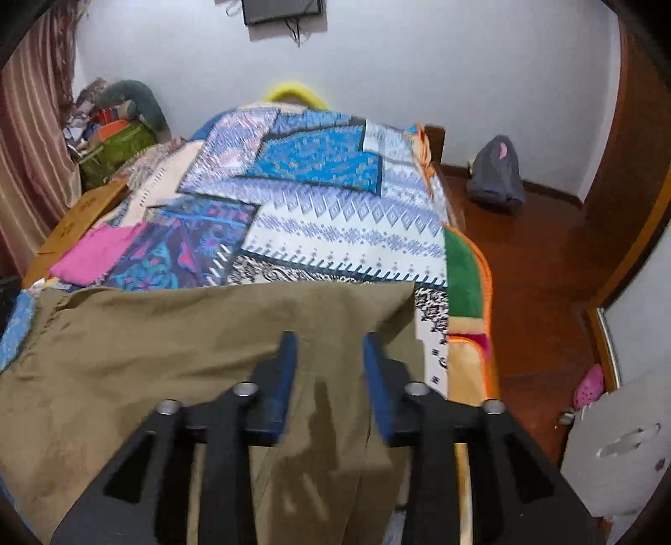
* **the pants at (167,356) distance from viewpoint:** 7 inches
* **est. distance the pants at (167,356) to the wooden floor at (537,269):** 52 inches
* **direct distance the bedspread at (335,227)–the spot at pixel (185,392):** 9 inches
